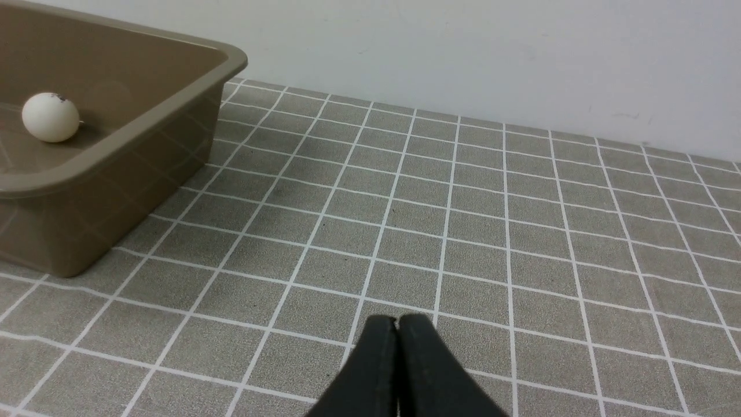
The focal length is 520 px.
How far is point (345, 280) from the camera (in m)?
0.360
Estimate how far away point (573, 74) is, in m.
0.528
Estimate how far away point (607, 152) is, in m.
0.541
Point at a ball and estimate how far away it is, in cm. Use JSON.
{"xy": [50, 117], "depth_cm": 41.5}
